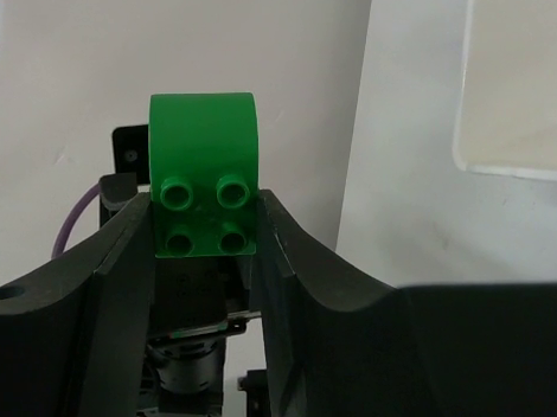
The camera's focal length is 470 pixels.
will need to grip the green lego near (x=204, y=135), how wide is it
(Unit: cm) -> 3.0 cm or so.
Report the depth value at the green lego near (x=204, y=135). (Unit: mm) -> About 132 mm.
